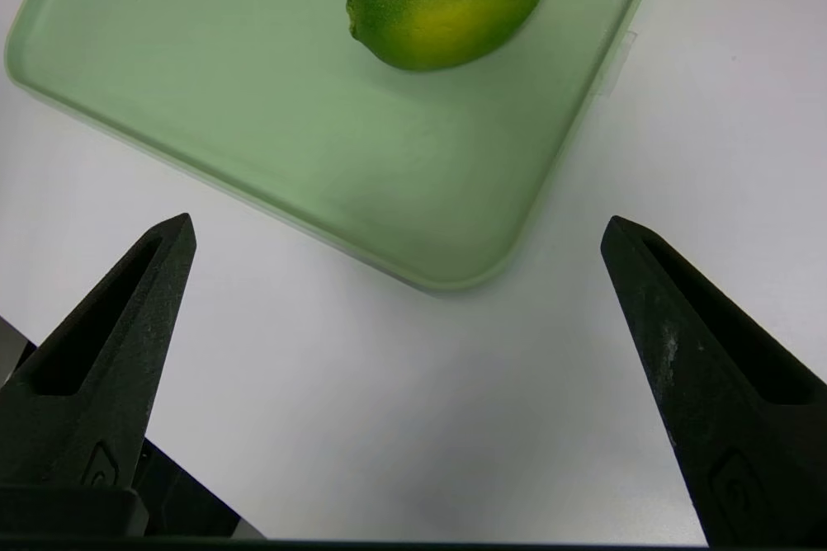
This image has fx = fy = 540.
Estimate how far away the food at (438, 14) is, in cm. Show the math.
Actual size ~ 7.6 cm
Edges: (348, 14), (529, 14)
Size in the image = 529 - 348 = 181 px
Distance from the camera = focal length * actual size / size in the image = 540 * 7.6 / 181 = 22.7 cm
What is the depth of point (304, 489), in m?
0.255
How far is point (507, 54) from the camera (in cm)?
25.0
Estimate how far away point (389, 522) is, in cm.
23.8
